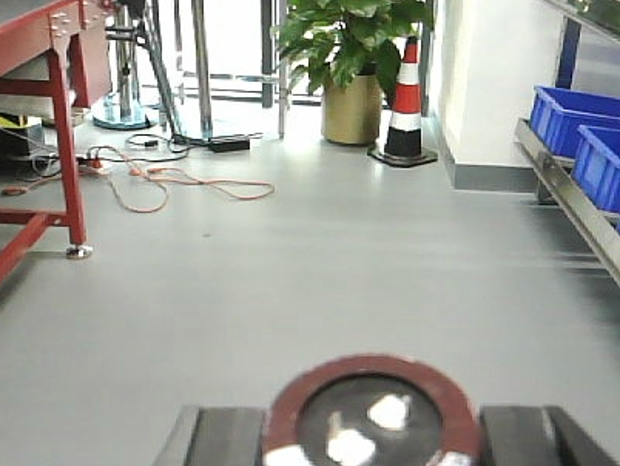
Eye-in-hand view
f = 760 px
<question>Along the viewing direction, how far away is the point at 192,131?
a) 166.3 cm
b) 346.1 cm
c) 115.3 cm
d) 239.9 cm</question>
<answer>b) 346.1 cm</answer>
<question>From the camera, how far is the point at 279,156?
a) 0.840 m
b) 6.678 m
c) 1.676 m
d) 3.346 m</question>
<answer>d) 3.346 m</answer>
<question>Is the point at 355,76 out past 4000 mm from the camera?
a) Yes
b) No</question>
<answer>b) No</answer>
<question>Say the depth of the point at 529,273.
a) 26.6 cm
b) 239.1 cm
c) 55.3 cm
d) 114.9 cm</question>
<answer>b) 239.1 cm</answer>
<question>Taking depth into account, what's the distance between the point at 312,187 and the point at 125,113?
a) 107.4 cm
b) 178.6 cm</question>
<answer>a) 107.4 cm</answer>
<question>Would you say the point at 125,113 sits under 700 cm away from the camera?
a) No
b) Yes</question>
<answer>b) Yes</answer>
